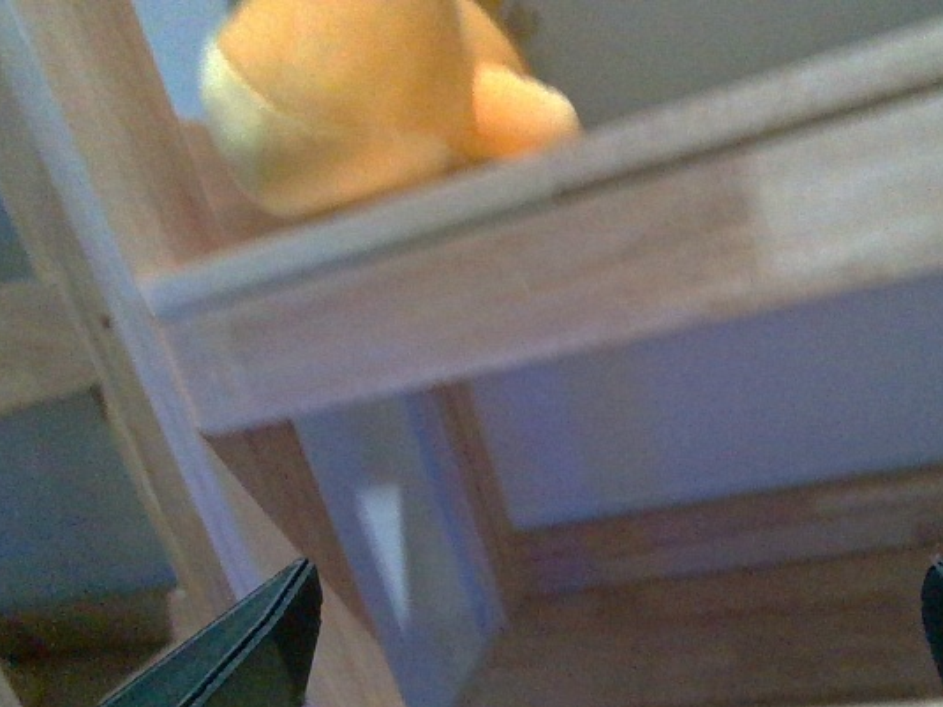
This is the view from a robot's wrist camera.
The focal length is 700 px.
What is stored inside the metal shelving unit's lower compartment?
The shelving unit is wooden, not metal, and no objects are visible in that compartment.
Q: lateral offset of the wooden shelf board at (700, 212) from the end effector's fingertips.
right 3.8 cm
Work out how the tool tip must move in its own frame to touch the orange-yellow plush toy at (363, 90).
left 8.1 cm, then up 4.9 cm, then forward 21.1 cm
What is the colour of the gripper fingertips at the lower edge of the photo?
The gripper fingertips are dark, close to black.
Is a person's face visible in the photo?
No, there is no person's face visible in the photo.
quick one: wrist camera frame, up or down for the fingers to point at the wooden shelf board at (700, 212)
up
